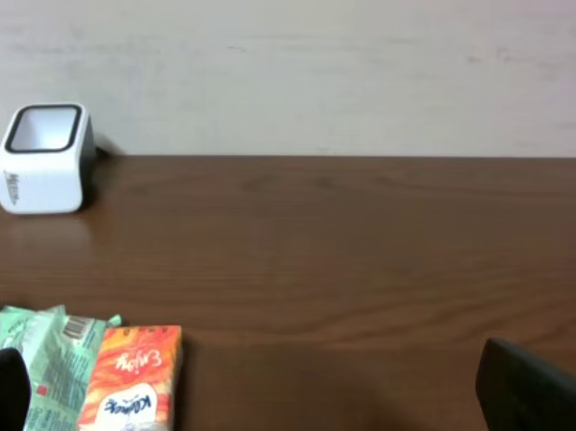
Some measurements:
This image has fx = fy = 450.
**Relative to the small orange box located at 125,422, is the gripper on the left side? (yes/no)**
no

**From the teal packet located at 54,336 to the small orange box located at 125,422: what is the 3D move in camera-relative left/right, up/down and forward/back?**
right 2.2 inches, down 1.4 inches, back 1.6 inches

